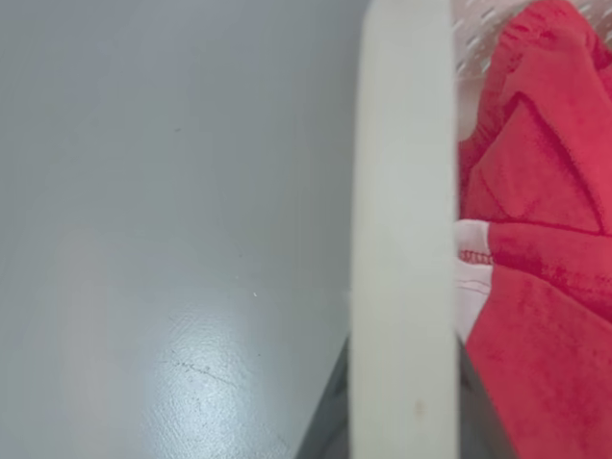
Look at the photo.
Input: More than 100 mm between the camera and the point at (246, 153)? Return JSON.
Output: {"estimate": true}
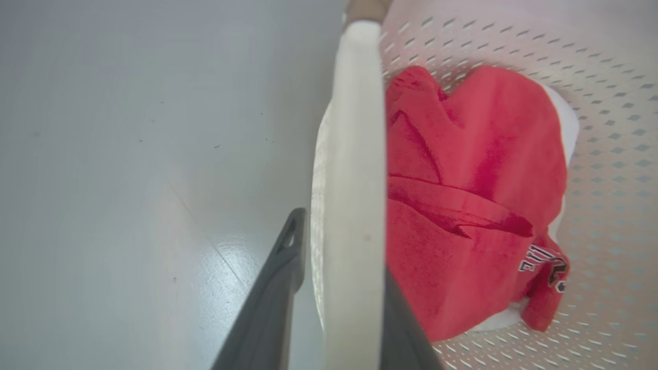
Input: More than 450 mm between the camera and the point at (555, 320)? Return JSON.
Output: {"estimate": false}
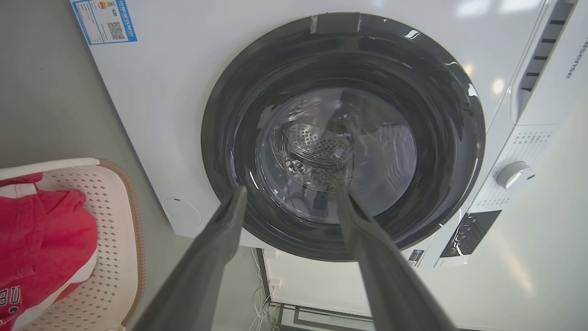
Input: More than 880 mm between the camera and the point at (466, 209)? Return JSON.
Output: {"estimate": false}
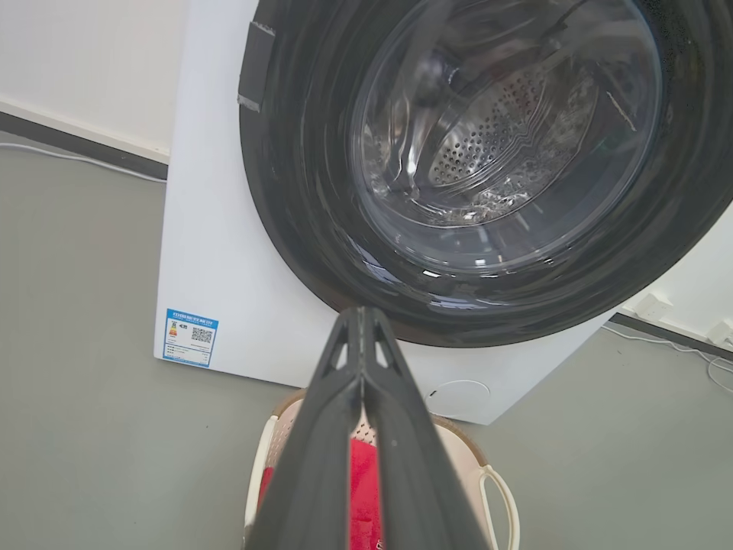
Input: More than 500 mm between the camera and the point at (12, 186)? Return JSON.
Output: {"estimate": true}
